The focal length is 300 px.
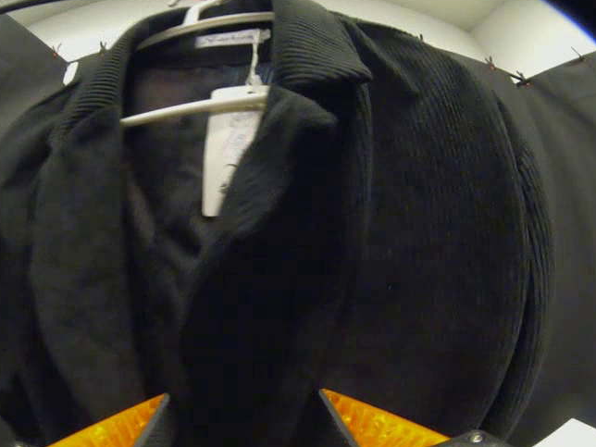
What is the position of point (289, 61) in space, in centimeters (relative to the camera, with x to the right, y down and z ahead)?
(0.0, -7.4, 10.3)

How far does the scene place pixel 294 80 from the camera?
10.2 centimetres

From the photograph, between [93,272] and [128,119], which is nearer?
[93,272]

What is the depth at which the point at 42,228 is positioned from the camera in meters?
0.10

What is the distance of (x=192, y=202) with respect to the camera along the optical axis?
0.510 feet

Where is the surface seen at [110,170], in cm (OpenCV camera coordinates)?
(-8.6, -3.1, 11.8)

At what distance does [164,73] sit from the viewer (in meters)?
0.18

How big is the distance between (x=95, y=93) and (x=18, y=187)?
0.07m

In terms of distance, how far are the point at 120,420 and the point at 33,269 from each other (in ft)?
0.29

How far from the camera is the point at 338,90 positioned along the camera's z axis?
0.11 m

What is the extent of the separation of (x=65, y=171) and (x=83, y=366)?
0.10 meters

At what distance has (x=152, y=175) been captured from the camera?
0.16 metres

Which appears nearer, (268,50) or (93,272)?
(93,272)

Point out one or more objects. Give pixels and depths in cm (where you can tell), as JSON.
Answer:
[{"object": "white tag", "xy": [224, 151], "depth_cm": 15.8}, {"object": "black rail", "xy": [16, 5]}, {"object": "black jacket", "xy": [293, 243]}]

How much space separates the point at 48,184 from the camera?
0.10 m

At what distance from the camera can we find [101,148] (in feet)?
0.38

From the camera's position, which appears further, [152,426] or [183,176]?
[183,176]

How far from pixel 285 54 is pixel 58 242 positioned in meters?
0.13
